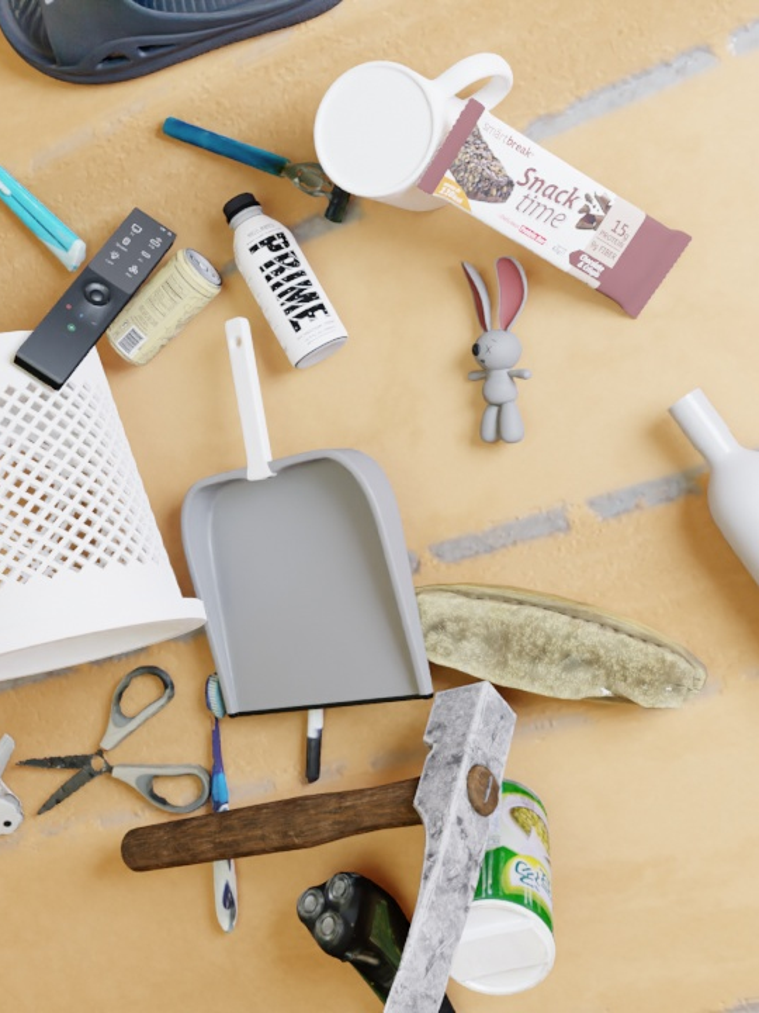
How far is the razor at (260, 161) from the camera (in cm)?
83.7
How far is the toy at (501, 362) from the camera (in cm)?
78.2
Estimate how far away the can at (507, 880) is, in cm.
76.8
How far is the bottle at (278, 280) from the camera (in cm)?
82.9
